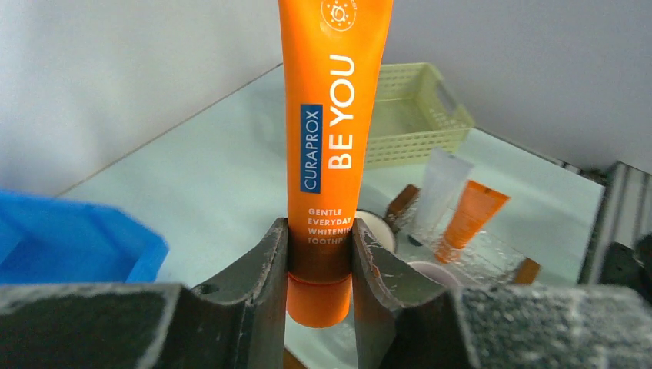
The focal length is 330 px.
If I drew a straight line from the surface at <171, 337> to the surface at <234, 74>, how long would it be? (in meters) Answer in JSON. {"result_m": 0.764}
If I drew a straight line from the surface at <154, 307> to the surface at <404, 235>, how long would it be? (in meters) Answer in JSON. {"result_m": 0.484}
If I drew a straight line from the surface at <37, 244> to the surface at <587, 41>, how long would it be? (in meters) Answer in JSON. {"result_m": 0.913}
